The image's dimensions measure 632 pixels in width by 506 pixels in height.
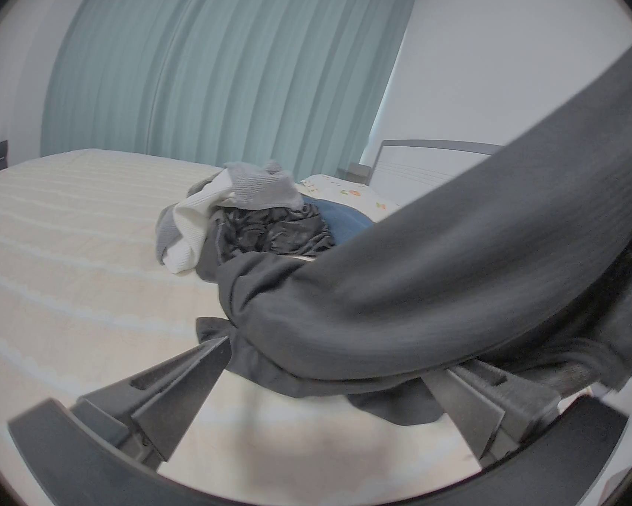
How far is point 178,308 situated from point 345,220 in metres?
0.300

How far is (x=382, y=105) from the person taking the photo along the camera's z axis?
4.073 feet

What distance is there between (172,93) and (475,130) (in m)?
1.854

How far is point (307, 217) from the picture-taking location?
1.151 ft

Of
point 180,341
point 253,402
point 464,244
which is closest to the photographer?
point 464,244

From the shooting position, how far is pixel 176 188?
1.579 ft

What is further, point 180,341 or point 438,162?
point 438,162

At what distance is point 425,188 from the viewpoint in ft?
2.466

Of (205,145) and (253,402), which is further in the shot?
(205,145)

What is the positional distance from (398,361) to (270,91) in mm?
1620

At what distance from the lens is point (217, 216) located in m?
0.243

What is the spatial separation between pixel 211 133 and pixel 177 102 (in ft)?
1.226

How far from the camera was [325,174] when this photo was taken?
1.552 meters

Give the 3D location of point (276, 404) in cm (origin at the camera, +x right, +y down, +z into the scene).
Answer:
(-3.1, 12.1, 12.9)

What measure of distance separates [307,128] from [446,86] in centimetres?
98.1

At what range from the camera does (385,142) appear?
3.589 feet

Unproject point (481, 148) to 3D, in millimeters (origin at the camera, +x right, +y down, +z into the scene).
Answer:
(589, -366, 493)

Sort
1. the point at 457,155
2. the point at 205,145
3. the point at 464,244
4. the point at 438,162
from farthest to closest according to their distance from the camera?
the point at 205,145
the point at 438,162
the point at 457,155
the point at 464,244

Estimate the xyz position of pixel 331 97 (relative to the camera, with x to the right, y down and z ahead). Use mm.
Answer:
(120, -1177, 1207)

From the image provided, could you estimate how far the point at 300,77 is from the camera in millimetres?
1083

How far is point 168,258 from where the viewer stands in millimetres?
215

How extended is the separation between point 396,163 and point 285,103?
913mm

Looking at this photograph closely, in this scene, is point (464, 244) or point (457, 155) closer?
point (464, 244)
